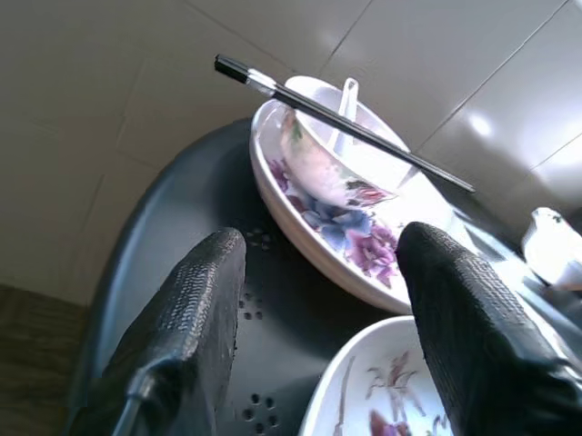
Looking at pixel (x=304, y=328) and pixel (x=554, y=138), the one further back is pixel (x=554, y=138).
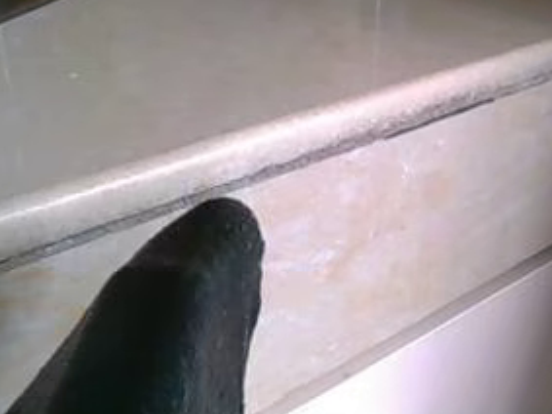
Looking at pixel (x=14, y=106) and pixel (x=178, y=389), the one further back is pixel (x=14, y=106).
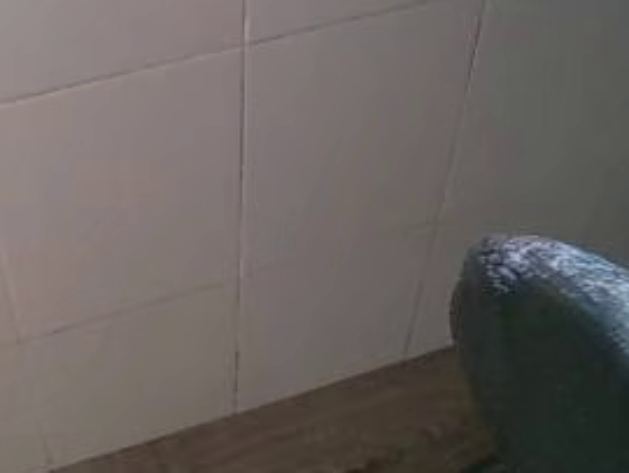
Looking at pixel (x=22, y=82) and pixel (x=10, y=467), the one further back is pixel (x=10, y=467).
